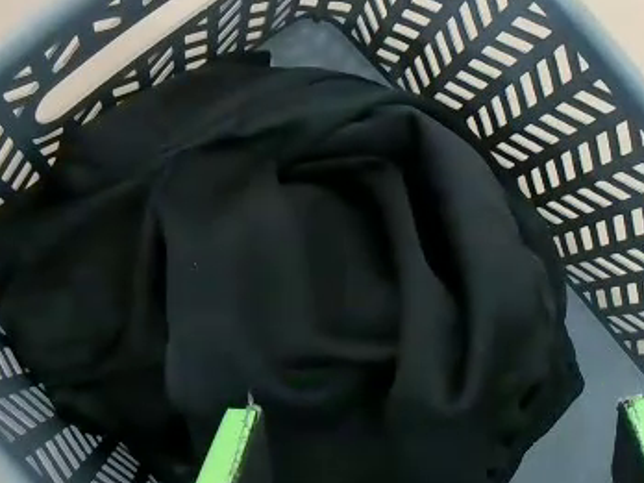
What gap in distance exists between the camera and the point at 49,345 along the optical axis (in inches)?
8.00

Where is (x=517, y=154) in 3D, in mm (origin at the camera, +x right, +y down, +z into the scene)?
(83, -37, 277)

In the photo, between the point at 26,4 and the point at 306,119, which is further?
the point at 26,4

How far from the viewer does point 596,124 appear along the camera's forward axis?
0.745 feet

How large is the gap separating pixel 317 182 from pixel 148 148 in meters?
0.057

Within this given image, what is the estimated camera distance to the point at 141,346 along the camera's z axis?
0.193 meters

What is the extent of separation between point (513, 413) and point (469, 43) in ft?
0.487

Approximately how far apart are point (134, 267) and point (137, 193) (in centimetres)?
2.2

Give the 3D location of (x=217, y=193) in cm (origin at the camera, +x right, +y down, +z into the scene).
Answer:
(-2.8, -1.2, 17.6)

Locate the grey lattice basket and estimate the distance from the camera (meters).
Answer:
(613, 185), 0.243 meters

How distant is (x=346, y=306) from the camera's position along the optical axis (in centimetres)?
16.6

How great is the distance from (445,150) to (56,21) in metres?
0.114

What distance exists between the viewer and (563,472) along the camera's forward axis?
1.000 ft

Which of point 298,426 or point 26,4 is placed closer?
point 298,426

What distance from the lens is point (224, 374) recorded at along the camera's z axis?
0.159 metres

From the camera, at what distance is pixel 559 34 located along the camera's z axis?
21.0 cm

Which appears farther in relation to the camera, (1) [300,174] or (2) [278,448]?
(1) [300,174]

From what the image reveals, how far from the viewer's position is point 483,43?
24.5 cm
